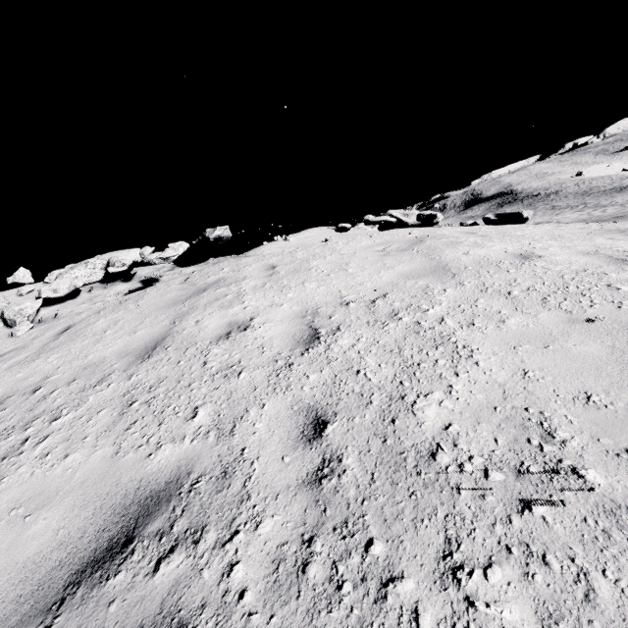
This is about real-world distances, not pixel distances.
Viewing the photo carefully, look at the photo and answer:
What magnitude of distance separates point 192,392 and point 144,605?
5.57ft

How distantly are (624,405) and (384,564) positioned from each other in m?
1.72

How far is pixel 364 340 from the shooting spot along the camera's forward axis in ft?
10.9

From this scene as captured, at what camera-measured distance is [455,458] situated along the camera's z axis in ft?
6.10

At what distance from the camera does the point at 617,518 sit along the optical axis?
136 cm

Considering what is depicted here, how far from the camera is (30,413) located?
139 inches

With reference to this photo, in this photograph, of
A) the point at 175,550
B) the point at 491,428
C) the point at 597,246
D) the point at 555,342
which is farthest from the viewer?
the point at 597,246

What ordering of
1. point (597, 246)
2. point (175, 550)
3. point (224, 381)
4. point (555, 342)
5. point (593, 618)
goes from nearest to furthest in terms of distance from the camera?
1. point (593, 618)
2. point (175, 550)
3. point (555, 342)
4. point (224, 381)
5. point (597, 246)

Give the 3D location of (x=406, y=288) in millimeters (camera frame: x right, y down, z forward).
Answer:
(1241, -335, 4203)

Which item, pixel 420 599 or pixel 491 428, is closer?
pixel 420 599

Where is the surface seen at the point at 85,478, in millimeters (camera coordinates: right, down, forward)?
(-1785, 1286, 2457)

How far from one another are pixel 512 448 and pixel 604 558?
0.61 meters

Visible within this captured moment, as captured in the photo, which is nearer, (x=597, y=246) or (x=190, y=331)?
(x=190, y=331)

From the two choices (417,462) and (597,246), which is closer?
(417,462)

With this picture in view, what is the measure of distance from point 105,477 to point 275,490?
4.69 ft

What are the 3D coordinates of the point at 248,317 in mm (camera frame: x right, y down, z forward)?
(-906, 48, 4359)

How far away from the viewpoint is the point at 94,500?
2.24 m

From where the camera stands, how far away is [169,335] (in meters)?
4.40

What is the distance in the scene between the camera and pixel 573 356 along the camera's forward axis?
2348 millimetres

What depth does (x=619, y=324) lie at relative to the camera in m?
2.53

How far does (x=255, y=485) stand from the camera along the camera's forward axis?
2.05m

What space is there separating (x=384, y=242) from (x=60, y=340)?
6.33 m

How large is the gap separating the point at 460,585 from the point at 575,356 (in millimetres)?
1885
